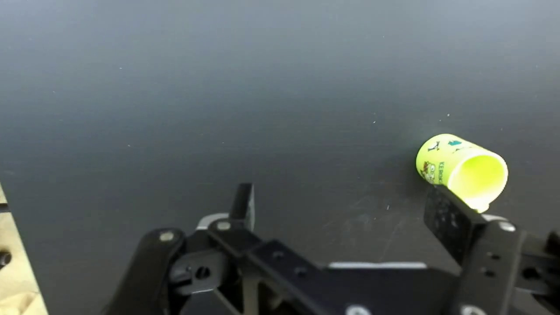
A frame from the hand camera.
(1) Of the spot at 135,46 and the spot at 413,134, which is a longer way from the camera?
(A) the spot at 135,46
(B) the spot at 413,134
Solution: B
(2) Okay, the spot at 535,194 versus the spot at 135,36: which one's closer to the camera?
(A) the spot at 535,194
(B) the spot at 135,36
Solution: B
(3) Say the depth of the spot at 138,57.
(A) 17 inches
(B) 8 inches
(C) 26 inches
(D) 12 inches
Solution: A
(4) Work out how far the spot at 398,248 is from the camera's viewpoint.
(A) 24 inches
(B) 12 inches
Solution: A
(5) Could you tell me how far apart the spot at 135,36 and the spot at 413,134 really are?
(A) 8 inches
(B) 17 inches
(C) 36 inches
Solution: B
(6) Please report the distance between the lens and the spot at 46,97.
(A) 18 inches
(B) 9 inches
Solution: A
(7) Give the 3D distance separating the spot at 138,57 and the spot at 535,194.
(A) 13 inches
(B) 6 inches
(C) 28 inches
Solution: C
